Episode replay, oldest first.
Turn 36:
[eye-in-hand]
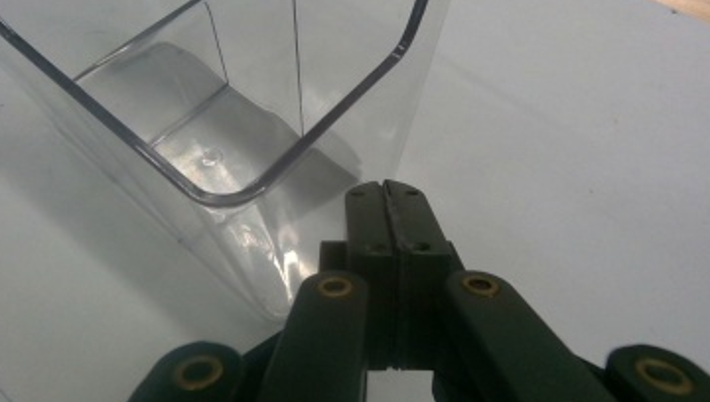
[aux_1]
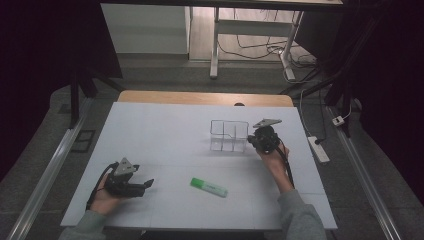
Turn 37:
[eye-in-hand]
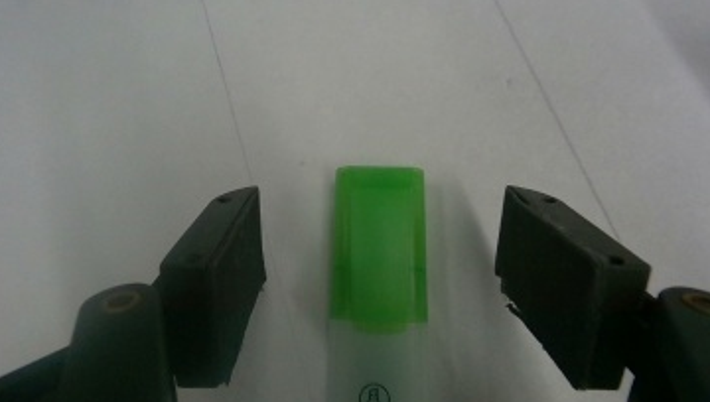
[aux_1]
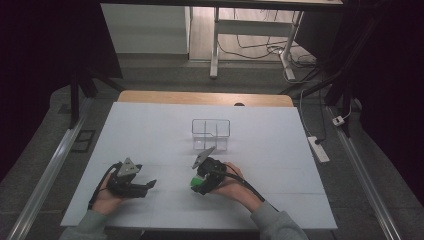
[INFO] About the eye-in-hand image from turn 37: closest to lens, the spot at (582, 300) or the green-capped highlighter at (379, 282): spot at (582, 300)
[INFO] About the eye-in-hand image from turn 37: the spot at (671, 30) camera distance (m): 0.134
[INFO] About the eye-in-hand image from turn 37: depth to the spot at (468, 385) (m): 0.111
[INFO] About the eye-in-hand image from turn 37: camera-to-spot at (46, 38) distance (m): 0.137
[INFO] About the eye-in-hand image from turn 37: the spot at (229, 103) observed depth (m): 0.132
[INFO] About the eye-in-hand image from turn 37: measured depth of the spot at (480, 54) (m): 0.134
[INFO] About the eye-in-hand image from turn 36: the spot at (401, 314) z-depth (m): 0.077
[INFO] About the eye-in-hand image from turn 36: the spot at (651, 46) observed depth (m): 0.204
